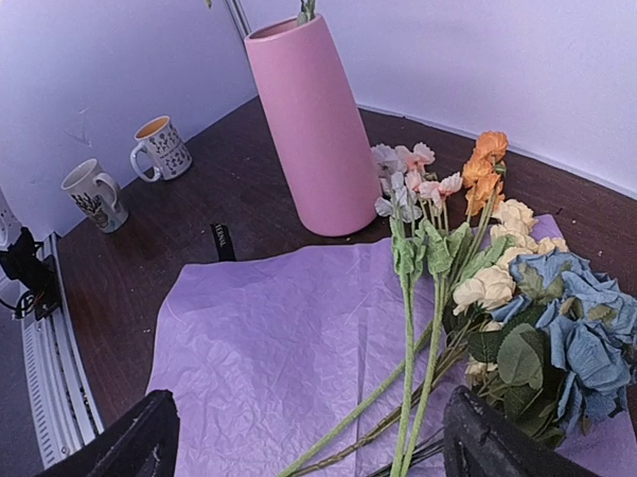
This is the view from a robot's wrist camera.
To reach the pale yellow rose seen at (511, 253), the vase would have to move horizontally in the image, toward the right.
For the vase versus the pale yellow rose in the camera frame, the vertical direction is up.
